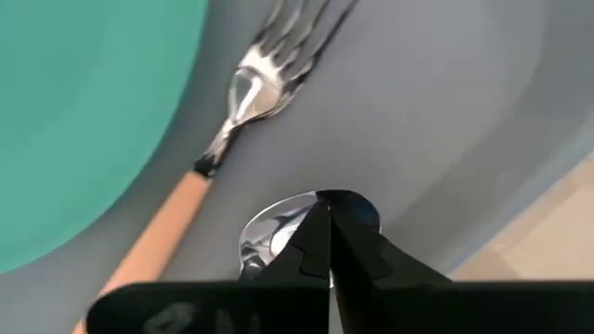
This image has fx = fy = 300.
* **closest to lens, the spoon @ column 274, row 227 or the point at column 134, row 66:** The point at column 134, row 66.
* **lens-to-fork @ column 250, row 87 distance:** 118 millimeters.
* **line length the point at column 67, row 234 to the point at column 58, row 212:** 9 millimeters.
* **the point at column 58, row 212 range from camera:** 115 millimeters.
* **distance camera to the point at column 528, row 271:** 135 millimeters.
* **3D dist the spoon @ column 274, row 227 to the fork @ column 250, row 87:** 59 millimeters.
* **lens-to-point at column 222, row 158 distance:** 121 millimeters.
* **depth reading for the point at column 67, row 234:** 116 millimeters.
